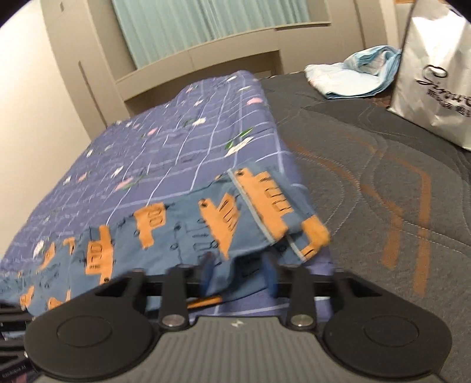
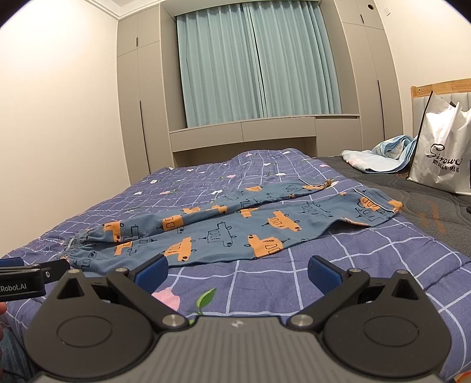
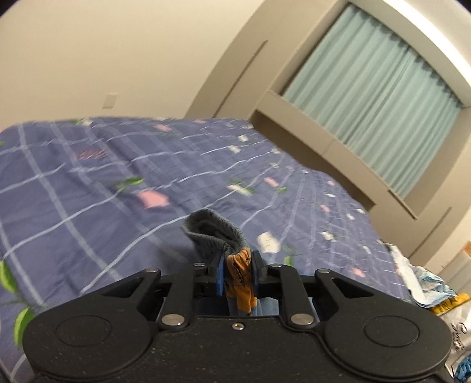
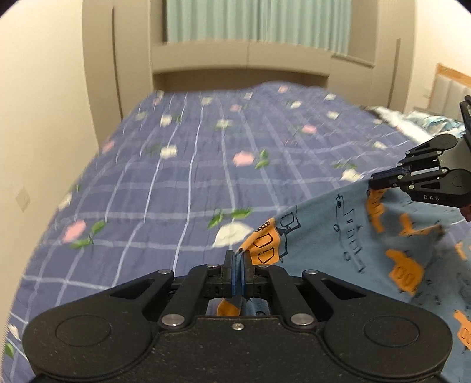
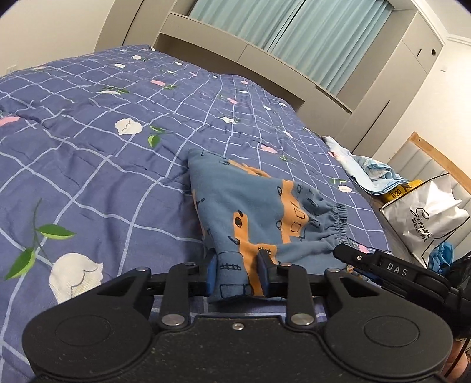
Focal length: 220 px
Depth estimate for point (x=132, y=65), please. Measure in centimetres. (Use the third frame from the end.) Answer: 104.5
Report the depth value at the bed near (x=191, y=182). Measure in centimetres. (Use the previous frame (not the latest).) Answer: 38.6
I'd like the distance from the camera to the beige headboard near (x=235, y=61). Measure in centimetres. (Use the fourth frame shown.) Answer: 137.1
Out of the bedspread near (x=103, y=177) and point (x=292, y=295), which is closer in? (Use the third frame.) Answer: point (x=292, y=295)
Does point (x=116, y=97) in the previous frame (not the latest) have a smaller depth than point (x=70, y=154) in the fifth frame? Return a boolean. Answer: false
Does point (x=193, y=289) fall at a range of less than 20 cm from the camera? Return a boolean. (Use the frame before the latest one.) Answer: true
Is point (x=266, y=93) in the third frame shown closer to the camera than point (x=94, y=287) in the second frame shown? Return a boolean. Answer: false
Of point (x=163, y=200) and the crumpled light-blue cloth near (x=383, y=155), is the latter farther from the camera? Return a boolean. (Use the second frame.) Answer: true
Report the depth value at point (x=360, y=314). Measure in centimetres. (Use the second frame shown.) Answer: 5.3
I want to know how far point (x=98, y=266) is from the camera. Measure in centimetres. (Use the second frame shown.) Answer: 29.5
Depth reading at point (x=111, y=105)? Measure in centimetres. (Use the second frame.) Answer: 179.6
